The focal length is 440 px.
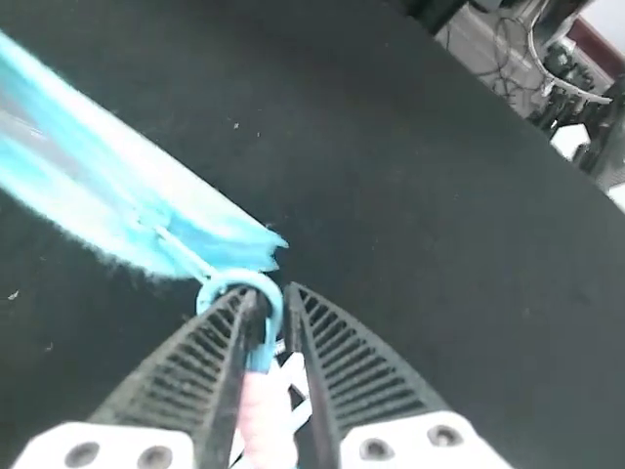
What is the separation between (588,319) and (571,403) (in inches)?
2.81

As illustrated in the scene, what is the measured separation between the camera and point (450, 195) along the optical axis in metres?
0.38

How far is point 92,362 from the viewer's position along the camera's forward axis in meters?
0.28

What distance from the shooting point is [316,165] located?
351mm

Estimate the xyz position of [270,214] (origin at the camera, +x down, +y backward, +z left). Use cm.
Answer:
(-1.1, -33.2, 2.8)

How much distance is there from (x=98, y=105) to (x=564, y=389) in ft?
1.38

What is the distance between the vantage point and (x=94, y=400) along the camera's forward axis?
0.902 ft

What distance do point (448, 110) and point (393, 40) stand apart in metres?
0.08

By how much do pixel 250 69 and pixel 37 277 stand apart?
0.708ft

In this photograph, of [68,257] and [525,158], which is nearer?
[68,257]

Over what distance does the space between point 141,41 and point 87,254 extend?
167 mm

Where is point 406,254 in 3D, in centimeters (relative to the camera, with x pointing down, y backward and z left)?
(2.0, -35.2, -7.9)

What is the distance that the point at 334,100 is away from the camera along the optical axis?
1.213 feet

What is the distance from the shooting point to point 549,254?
38.5cm

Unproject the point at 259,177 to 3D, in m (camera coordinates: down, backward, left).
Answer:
(-0.039, -0.336, 0.037)

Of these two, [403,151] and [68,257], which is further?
[403,151]

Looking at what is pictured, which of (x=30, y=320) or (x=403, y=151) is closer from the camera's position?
(x=30, y=320)

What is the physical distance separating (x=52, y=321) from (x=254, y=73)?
0.757ft

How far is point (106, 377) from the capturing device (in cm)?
28.0

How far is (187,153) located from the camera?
0.33m

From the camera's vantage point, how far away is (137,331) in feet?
0.95
